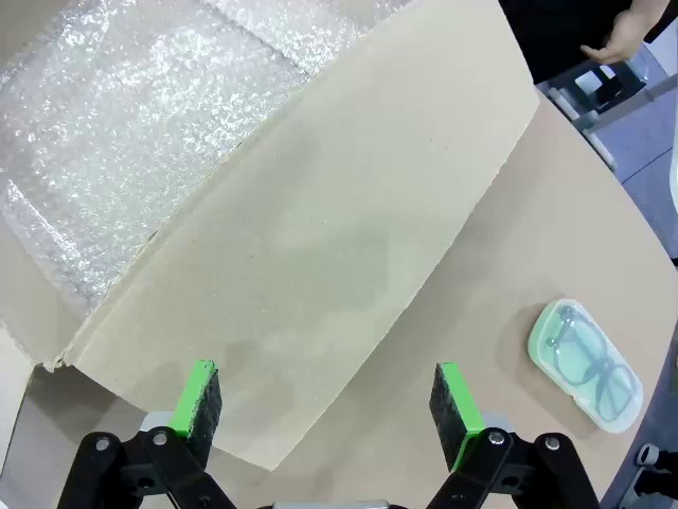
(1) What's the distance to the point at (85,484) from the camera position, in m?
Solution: About 0.064 metres from the camera.
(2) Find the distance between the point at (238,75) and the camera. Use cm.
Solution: Close to 23.8 centimetres.
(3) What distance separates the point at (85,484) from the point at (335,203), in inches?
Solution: Roughly 5.7 inches.
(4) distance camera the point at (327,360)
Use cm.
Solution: 19.6 centimetres.
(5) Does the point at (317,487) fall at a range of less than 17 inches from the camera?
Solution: yes
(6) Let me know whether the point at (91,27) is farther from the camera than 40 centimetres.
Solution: no
